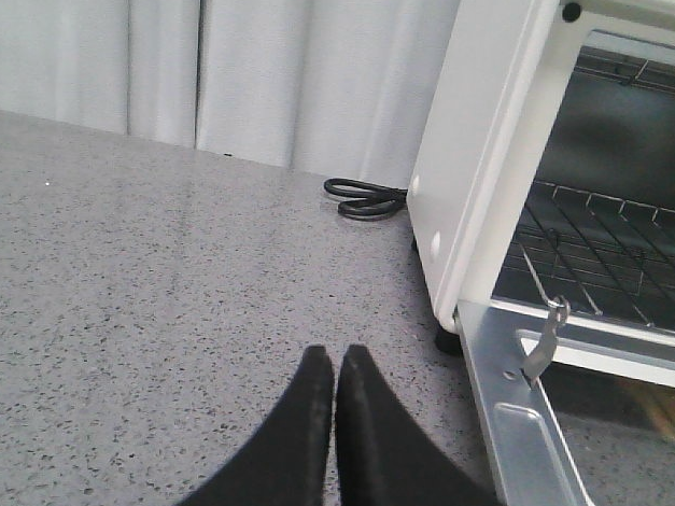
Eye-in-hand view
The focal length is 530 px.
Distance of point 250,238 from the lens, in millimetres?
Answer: About 410 mm
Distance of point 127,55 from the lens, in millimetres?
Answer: About 550 mm
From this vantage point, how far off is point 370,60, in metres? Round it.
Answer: About 0.55 m
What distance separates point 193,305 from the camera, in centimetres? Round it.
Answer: About 31 cm
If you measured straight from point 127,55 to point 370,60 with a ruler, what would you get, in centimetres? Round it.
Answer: About 25 cm
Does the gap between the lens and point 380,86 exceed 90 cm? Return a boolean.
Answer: False
